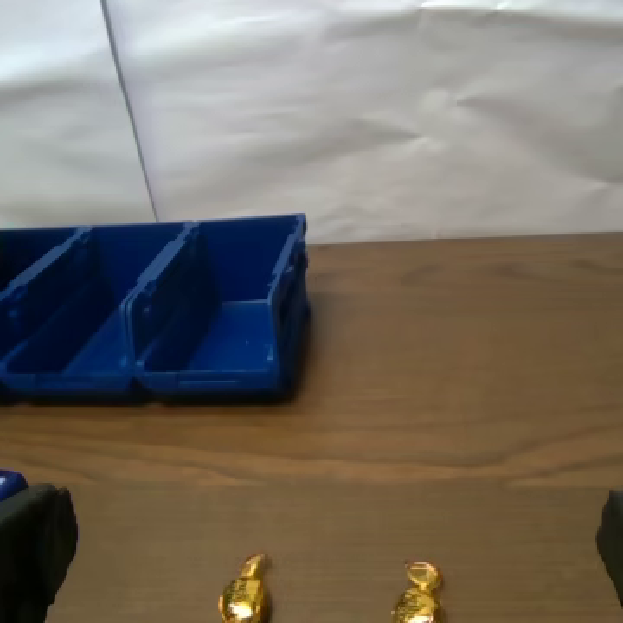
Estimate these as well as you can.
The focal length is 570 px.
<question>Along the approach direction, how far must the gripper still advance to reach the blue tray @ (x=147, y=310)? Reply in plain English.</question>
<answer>For the fingertips to be even with the blue tray @ (x=147, y=310), the arm must advance 26.5 cm.</answer>
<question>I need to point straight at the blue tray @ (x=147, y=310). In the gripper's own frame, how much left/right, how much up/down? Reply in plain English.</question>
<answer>The in-plane displacement from the gripper axis to the blue tray @ (x=147, y=310) amounts to 13.8 cm left and 10.5 cm down.</answer>
